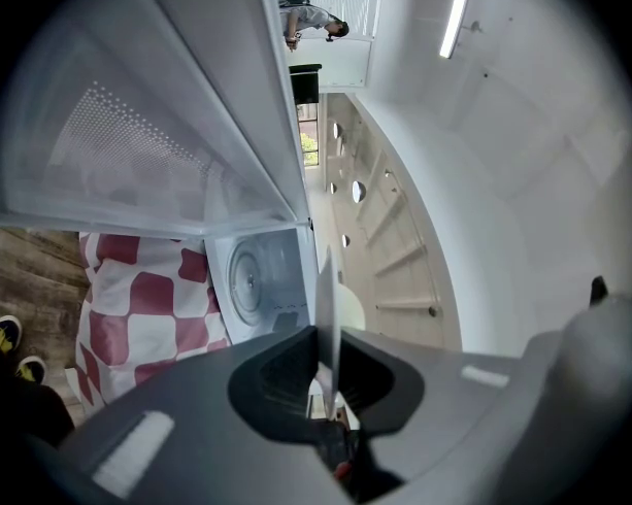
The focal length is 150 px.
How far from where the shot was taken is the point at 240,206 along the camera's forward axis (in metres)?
0.169

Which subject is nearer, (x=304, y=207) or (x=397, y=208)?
(x=304, y=207)

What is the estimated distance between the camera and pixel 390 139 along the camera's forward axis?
1710 millimetres

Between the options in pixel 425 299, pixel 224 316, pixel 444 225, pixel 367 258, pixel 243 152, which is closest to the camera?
pixel 243 152

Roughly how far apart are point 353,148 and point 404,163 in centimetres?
367.8

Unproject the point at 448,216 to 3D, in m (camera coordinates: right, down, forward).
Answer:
(1.427, -0.377, 1.346)

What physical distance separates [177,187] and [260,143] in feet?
0.284

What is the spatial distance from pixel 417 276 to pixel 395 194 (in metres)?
2.316

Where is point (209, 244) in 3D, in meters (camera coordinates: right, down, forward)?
(-0.231, -0.016, 0.300)

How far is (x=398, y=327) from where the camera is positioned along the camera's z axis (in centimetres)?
443.0

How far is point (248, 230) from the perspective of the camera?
0.279 metres

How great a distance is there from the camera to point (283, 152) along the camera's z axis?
0.265 feet

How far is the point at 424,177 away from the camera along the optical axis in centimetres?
150.1

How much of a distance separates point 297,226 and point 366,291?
6.056m

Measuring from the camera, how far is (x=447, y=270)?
116.9 cm

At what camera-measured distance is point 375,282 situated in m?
5.800

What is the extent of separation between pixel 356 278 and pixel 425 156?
15.871ft

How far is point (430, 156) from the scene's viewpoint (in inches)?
64.82

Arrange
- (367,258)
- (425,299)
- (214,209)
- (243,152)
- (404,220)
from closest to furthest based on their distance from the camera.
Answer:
(243,152) → (214,209) → (425,299) → (404,220) → (367,258)

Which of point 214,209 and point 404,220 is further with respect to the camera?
point 404,220

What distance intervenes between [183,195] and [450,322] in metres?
1.859

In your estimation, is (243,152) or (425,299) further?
(425,299)

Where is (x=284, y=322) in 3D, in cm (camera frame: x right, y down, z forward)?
(-10.1, 22.2, 46.7)
